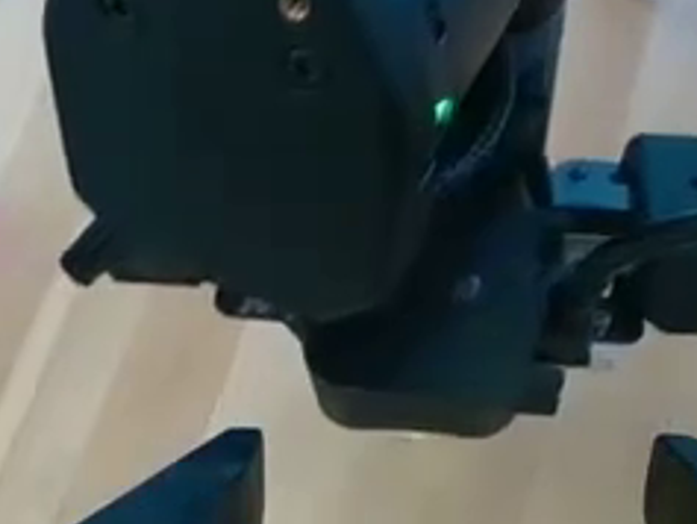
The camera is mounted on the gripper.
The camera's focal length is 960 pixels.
Q1. What is the distance between the camera and the spot at pixel x=451, y=27?
a. 11.1 inches
b. 47.4 inches
c. 5.4 inches
d. 23.0 inches
A1. c

Q2. What is the distance between the camera and the spot at pixel x=589, y=304?
a. 30.2 inches
b. 14.2 inches
c. 9.8 inches
d. 20.7 inches
A2. c

Q3. What is the distance between the camera and the spot at pixel x=392, y=319?
a. 11.9 inches
b. 7.9 inches
A3. b

Q4. What is the distance between the camera and the spot at pixel x=345, y=136?
a. 8.4 inches
b. 5.1 inches
A4. b

Q5. What is the distance between the camera and the spot at pixel x=69, y=284?
a. 17.5 inches
b. 4.2 inches
c. 8.6 inches
d. 2.1 inches
A5. a

Q6. What is the distance between the camera and the spot at pixel x=674, y=231?
a. 2.0 inches
b. 19.9 inches
c. 9.2 inches
d. 4.2 inches
A6. c

Q7. How far does the spot at pixel x=633, y=422 lie from the point of view of this shot?
a. 15.7 inches
b. 24.0 inches
A7. a

